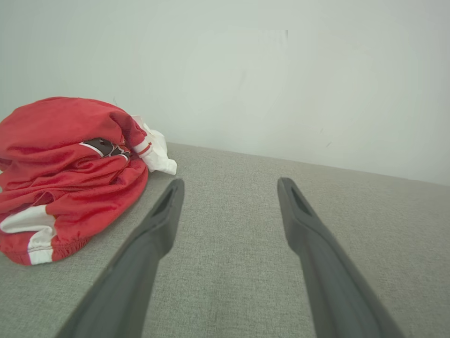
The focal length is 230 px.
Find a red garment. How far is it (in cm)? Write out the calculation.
Pixel: (60, 146)
Endpoints: (6, 117), (104, 228)
Size in pixels = √((104 − 6)² + (228 − 117)²) = 148 px
Physical size ≈ 15.6 cm
Distance from the camera = focal length × physical size ÷ size in pixels = 230 × 15.6 ÷ 148 = 24.2 cm
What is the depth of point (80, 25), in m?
0.516
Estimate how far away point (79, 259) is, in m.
0.214
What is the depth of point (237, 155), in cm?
45.9
